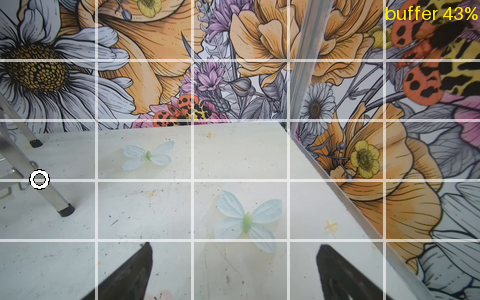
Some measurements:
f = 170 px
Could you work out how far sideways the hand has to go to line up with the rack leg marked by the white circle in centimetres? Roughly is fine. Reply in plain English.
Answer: From here, 23cm to the left.
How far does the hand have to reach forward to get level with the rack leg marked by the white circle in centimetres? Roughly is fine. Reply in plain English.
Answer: Close to 11cm.
